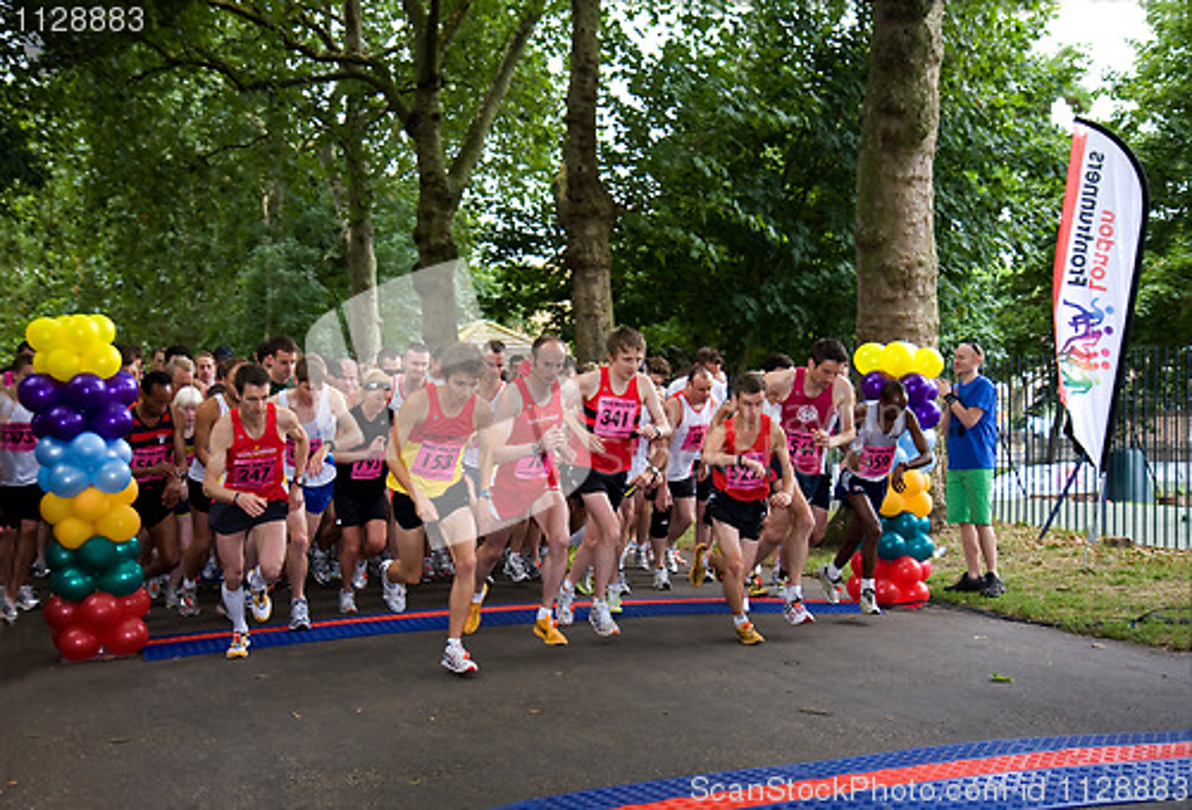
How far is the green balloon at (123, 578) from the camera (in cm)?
729.3
